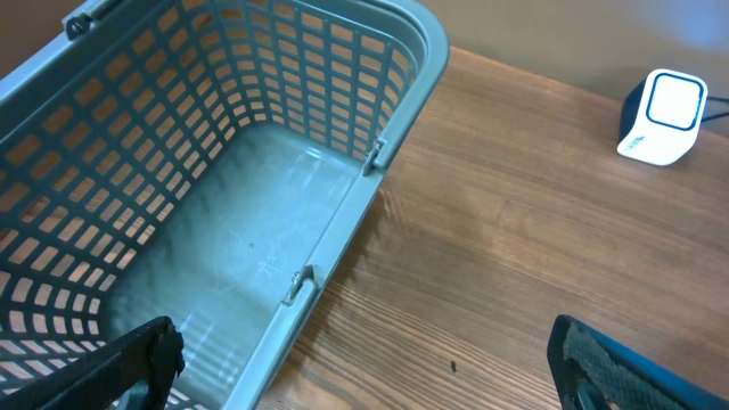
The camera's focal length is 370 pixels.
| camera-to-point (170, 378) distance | 0.092 meters |
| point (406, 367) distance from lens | 0.458 meters |
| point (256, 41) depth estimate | 0.436 meters |
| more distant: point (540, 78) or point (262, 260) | point (540, 78) |
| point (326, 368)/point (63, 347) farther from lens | point (326, 368) |
